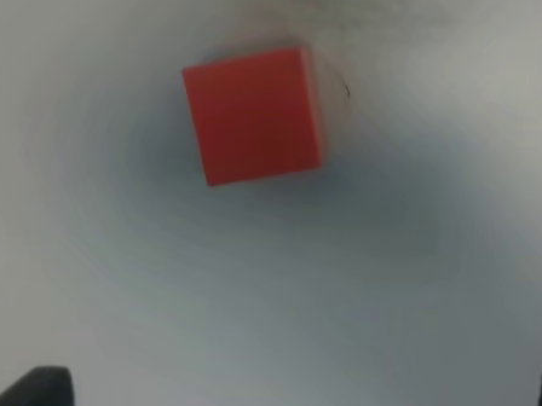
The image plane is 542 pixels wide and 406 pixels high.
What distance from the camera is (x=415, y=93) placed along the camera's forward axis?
10.71 inches

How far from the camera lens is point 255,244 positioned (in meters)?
0.293

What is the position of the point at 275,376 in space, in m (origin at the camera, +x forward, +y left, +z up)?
(0.303, -0.002, -0.072)

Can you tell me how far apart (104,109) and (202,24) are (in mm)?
52

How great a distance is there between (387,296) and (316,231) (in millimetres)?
38

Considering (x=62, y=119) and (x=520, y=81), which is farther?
(x=62, y=119)

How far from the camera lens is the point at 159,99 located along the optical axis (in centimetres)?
28.9

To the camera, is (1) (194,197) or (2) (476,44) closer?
(2) (476,44)

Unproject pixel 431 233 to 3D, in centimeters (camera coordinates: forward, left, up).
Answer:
(28.1, -6.2, -1.2)

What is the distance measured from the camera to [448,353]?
0.946ft

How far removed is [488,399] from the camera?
0.948ft

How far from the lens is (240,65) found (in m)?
0.236

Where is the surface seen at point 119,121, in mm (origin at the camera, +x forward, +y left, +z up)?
(293, 60, 32)

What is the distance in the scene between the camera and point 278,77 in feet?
0.770

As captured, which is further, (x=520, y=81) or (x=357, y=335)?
(x=357, y=335)

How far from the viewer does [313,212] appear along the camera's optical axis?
28.7 centimetres

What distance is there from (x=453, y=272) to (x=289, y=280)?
0.064 m

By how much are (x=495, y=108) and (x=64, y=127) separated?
0.167 metres

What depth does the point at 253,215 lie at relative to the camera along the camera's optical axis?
29.1cm

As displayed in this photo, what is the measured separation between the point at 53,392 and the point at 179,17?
0.644ft

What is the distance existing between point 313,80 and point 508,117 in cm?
7.3
